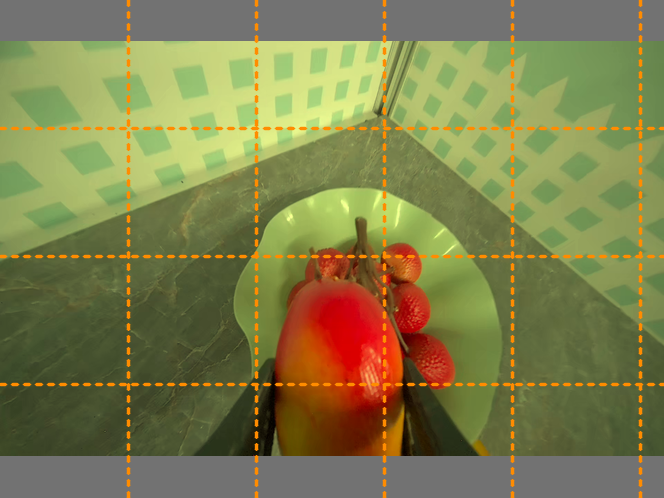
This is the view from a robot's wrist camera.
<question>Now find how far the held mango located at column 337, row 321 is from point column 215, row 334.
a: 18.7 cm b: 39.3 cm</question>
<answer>a</answer>
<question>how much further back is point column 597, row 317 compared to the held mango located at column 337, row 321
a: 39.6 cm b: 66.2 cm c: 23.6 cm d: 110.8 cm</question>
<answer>c</answer>
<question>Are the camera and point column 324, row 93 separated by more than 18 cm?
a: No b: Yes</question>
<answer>b</answer>
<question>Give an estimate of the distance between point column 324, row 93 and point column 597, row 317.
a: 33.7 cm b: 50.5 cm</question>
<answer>b</answer>
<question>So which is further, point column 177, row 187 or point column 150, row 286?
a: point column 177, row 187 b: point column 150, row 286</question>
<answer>a</answer>
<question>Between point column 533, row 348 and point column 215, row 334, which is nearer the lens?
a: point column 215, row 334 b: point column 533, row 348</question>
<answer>a</answer>
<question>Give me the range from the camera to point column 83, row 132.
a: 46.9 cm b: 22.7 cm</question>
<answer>b</answer>
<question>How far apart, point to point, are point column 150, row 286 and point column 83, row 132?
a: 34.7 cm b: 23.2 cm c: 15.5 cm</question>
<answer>c</answer>
